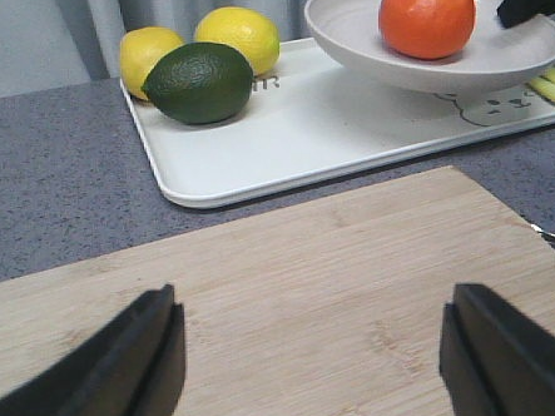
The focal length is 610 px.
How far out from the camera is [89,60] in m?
0.623

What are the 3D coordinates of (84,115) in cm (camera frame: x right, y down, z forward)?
(-16.9, -8.1, 54.9)

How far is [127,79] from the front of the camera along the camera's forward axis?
536 mm

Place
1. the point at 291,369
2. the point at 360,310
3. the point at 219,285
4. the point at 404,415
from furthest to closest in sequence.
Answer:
the point at 219,285 → the point at 360,310 → the point at 291,369 → the point at 404,415

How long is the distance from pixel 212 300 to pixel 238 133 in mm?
212

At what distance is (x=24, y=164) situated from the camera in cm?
48.0

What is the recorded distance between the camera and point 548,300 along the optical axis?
11.58 inches

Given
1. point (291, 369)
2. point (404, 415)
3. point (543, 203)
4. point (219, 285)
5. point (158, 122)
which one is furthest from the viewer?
point (158, 122)

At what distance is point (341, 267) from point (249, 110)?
24.2 cm

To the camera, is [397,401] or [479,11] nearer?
[397,401]

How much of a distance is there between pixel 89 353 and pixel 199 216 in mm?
314

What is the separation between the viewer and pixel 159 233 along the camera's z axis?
390 millimetres

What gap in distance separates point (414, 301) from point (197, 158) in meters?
0.225

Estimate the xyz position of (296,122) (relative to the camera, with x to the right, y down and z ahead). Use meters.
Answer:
(0.016, -0.071, 0.506)

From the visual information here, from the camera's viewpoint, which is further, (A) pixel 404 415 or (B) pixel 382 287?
(B) pixel 382 287

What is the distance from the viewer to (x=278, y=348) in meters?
0.282

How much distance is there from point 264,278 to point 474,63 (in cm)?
27.6

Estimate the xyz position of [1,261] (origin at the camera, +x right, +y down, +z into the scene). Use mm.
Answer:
(-163, 31, 378)

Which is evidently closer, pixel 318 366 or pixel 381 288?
pixel 318 366

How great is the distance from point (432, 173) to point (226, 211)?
0.138 m

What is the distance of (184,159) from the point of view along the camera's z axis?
46.6 cm

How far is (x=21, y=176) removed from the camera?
1.524 feet

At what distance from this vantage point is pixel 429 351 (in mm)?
274
